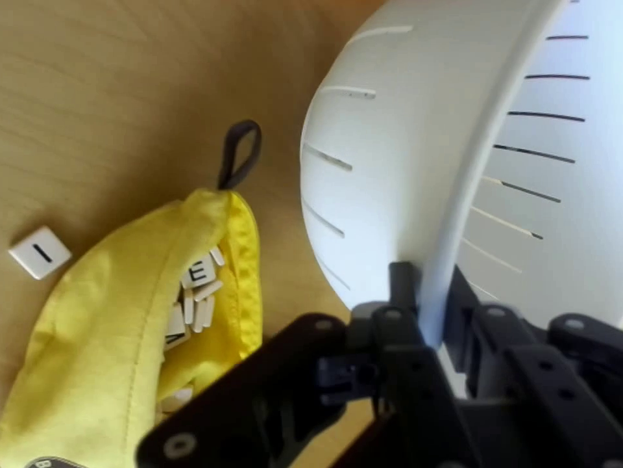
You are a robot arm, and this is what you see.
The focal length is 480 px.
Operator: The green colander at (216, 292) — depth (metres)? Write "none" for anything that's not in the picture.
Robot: none
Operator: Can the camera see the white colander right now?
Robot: Yes.
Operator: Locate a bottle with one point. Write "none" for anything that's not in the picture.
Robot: none
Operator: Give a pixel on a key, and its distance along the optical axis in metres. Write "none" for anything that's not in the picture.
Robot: none
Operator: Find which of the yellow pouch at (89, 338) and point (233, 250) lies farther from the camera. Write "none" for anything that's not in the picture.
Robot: point (233, 250)
